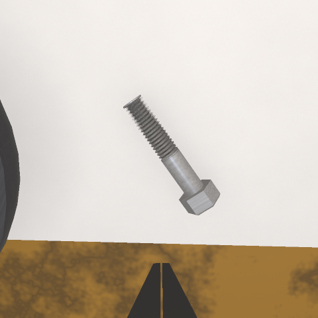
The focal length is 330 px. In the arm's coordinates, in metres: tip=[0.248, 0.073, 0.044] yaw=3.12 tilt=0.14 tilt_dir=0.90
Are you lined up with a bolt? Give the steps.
Bolt: pixel (174, 162)
Going straight down, the gripper lands at: (169, 213)
Gap right in the image ~ 0.003 m
Gap up in the image ~ 0.036 m
Image right, in the arm's axes = (cos(yaw), sin(yaw)) = (cos(3.12), sin(3.12)) = (-1.000, 0.022)
Image up, in the arm's axes = (-sin(yaw), cos(yaw)) = (-0.022, -1.000)
Move = gap right * image right + gap up * image up = 0.003 * (-1.000, 0.022) + 0.036 * (-0.022, -1.000) = (-0.004, -0.036) m
Target = tip + move = (0.248, 0.073) + (-0.004, -0.036) = (0.244, 0.037) m
Length of the move = sqrt((-0.004)**2 + (-0.036)**2) = 0.036 m
Lined up (within 0.02 m)? 0.036 >= 0.02, so no
